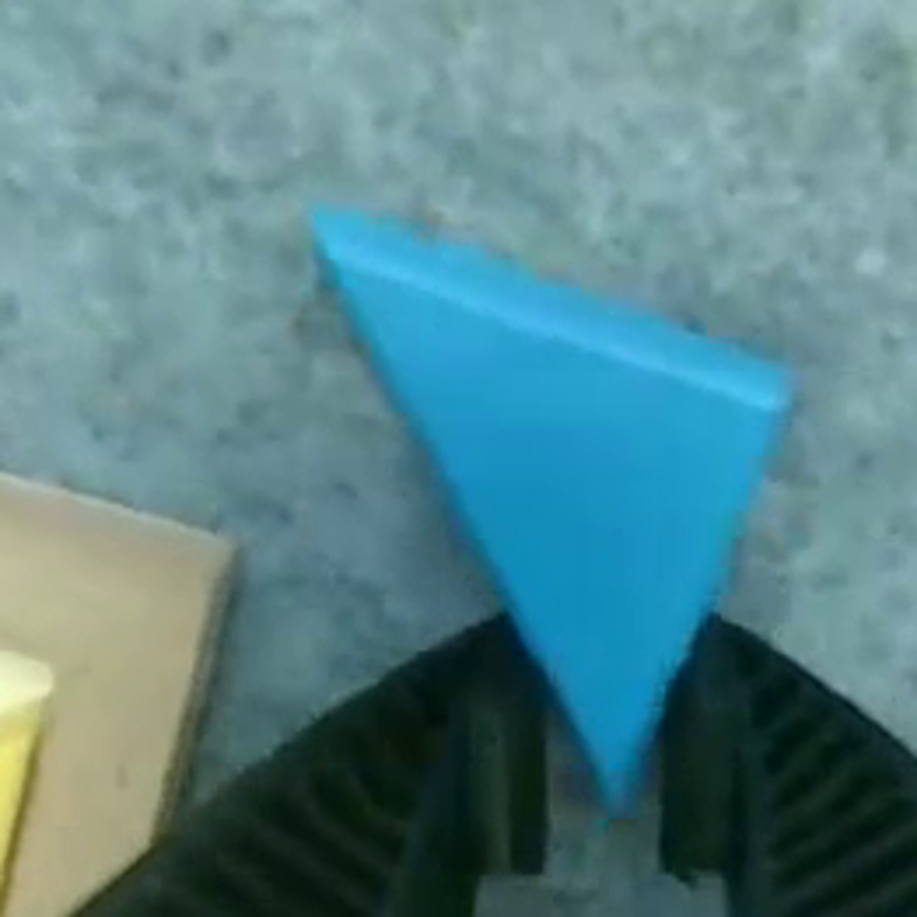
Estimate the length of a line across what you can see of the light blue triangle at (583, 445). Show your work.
Actual span: about 2.2 cm
Endpoints: (457, 513), (753, 354)
Span in pixels = sqrt((753 - 457)^2 + (513 - 354)^2) = 336 px
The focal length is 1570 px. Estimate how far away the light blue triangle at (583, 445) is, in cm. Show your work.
Depth = focal length * actual span / span in pixels = 1570 * 2.2 / 336 = 10.3 cm
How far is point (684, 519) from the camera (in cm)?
10.4
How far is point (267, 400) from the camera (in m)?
0.11
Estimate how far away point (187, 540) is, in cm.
11.2
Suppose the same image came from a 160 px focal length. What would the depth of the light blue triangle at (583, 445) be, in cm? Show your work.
Depth = focal length * actual span / span in pixels = 160 * 2.2 / 336 = 1.0 cm
